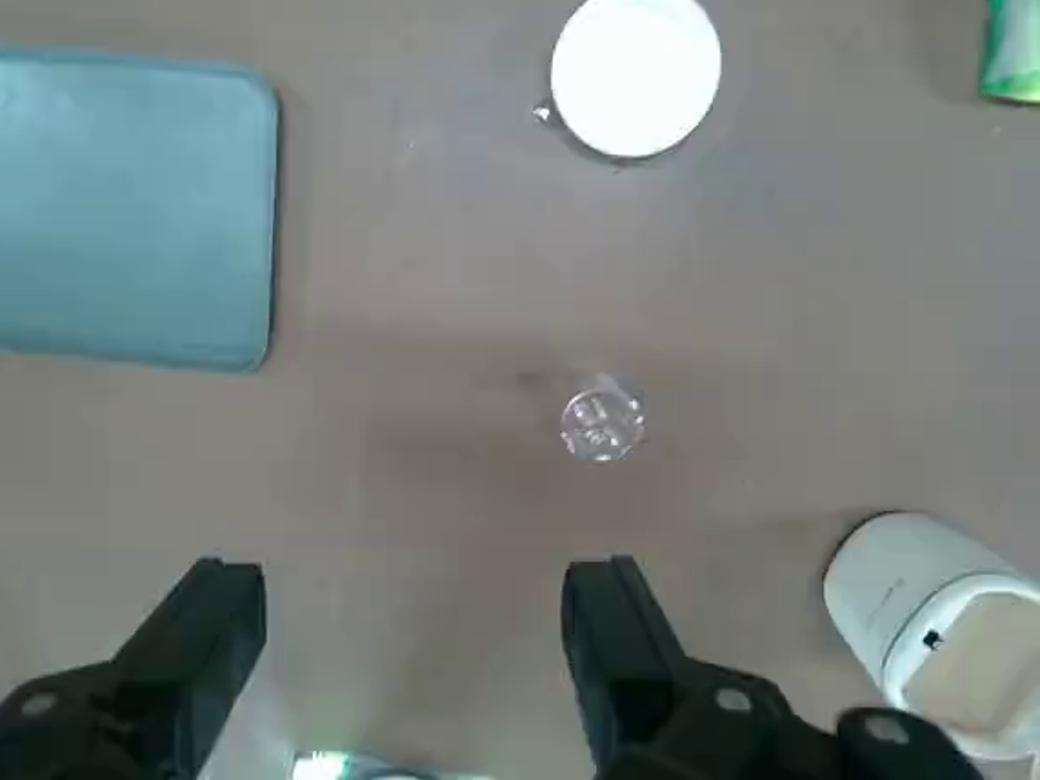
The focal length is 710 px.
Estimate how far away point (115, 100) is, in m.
0.567
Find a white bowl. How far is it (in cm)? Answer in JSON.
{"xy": [637, 68], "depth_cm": 53.4}
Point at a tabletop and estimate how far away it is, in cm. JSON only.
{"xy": [422, 510], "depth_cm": 63.0}
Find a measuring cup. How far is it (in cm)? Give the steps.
Location: (606, 419)
Opposite edges: (574, 457), (628, 391)
Span in the image = √((628 - 574)² + (457 - 391)²) = 85 px
Physical span ≈ 7.4 cm
Depth = focal length · physical span / span in the image = 710 · 7.4 / 85 = 61.8 cm
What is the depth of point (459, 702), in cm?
66.9
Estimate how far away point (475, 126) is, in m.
0.561
